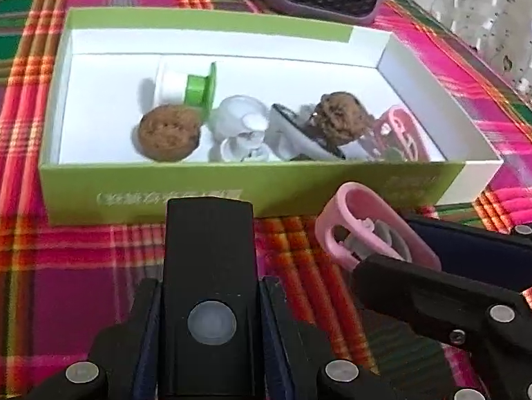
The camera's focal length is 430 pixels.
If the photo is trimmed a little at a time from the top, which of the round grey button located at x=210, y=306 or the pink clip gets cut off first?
the pink clip
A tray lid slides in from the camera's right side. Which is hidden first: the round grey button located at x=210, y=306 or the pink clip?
the pink clip
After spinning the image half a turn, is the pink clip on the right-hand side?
no
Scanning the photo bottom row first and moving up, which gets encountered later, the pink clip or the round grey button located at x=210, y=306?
the pink clip
